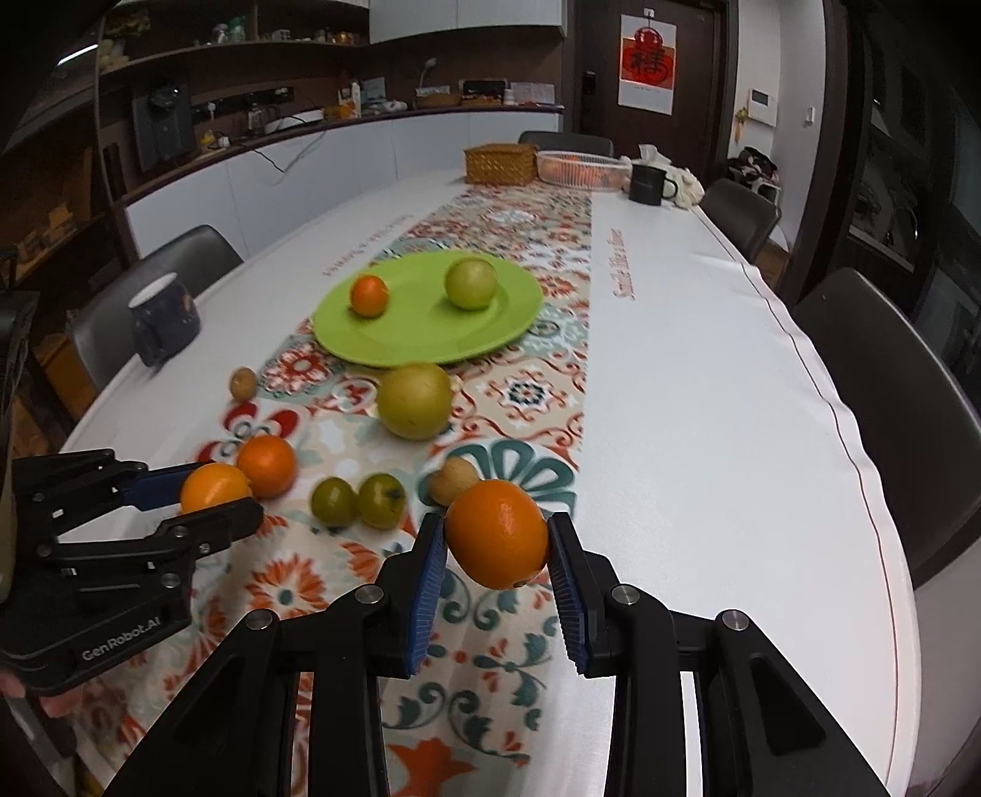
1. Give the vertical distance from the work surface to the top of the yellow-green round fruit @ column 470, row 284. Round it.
Its top is 5 centimetres up.
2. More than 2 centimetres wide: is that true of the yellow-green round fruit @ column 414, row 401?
yes
